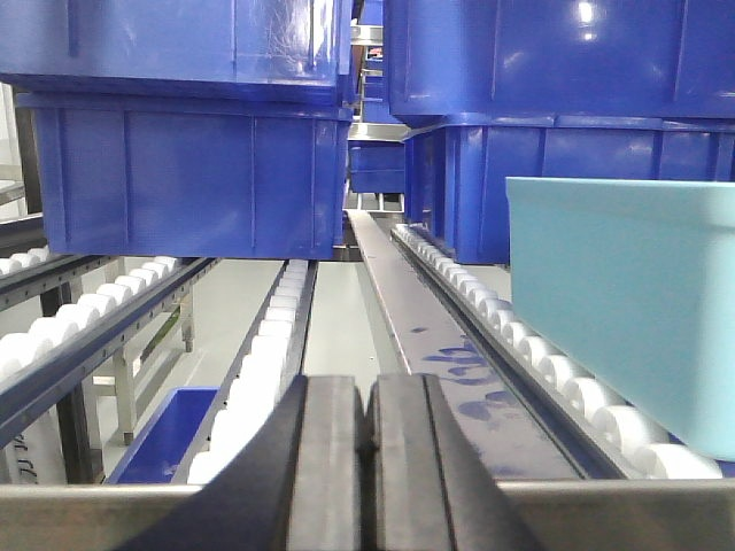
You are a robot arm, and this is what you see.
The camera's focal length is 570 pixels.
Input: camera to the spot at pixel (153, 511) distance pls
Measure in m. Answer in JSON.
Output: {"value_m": 0.158}
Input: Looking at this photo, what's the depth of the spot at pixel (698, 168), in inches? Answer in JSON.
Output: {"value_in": 24.5}
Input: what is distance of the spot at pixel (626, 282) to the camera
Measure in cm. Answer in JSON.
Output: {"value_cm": 28.2}
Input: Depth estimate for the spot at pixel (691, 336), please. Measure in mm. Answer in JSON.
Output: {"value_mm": 232}
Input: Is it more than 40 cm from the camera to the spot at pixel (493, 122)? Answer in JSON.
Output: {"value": true}
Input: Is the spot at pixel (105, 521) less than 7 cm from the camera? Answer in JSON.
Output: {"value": false}
